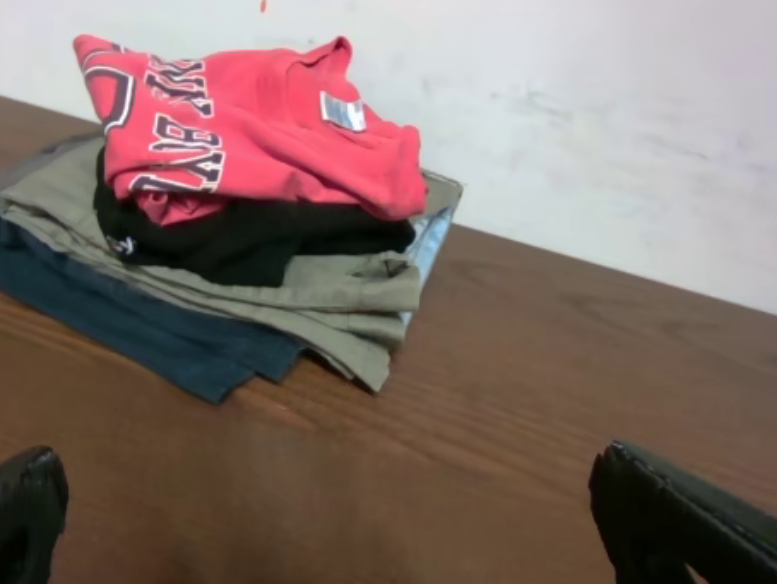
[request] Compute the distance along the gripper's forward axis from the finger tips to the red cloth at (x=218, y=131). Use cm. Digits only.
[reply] 29.0
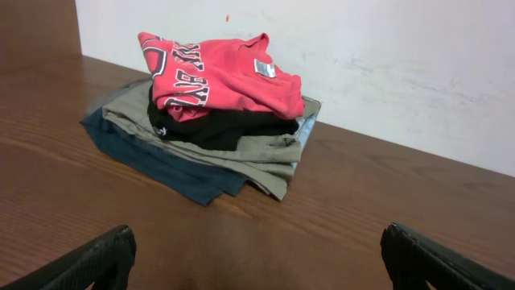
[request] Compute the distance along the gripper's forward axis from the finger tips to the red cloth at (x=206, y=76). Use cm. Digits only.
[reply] 29.1
